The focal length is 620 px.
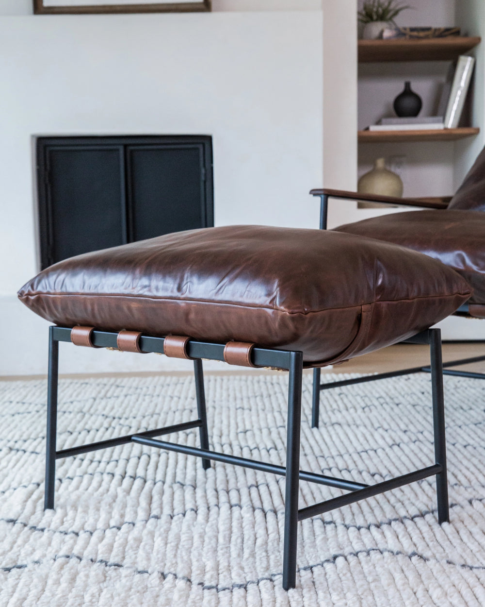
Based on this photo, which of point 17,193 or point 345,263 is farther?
point 17,193

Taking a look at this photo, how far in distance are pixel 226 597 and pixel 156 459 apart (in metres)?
0.56

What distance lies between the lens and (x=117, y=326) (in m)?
0.93

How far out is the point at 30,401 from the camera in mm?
1914

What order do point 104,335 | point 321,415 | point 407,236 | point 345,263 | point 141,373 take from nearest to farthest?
point 345,263 → point 104,335 → point 407,236 → point 321,415 → point 141,373

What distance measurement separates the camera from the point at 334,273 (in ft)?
2.52

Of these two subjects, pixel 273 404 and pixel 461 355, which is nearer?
pixel 273 404

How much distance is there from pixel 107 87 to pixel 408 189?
1617 mm

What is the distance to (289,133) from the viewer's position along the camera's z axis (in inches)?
98.8

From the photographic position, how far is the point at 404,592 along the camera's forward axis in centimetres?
81

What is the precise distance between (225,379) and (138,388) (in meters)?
0.30

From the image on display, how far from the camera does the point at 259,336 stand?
0.76m

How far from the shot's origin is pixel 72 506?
1.11 m

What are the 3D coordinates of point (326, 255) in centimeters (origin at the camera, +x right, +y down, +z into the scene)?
(11, -6, 79)

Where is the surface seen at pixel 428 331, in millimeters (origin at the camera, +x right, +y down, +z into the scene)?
(288, 44, 968)

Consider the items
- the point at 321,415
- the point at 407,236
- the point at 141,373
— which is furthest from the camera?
the point at 141,373

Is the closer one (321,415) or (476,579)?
(476,579)

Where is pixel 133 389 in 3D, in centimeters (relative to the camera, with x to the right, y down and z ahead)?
(-36, 28, 204)

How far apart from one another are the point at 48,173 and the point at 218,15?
0.93m

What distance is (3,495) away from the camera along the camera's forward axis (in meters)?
1.17

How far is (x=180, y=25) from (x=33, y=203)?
918mm

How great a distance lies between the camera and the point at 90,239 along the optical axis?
2615 mm

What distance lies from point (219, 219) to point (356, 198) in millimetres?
1125
